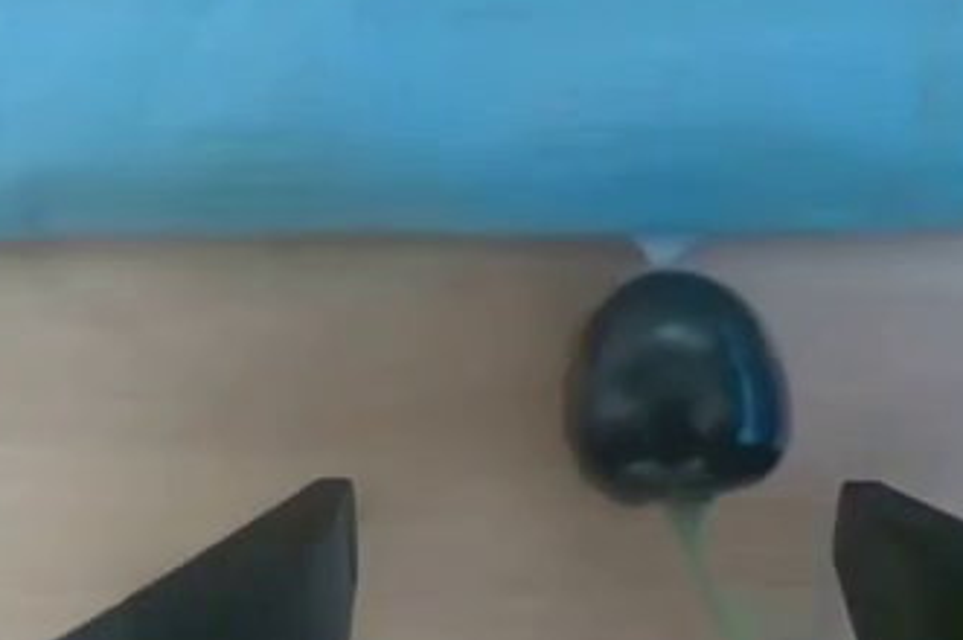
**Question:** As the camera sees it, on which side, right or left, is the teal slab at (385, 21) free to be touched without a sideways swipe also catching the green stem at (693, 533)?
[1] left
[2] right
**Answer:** 1

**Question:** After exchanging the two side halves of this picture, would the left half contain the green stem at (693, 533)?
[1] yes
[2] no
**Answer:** 1

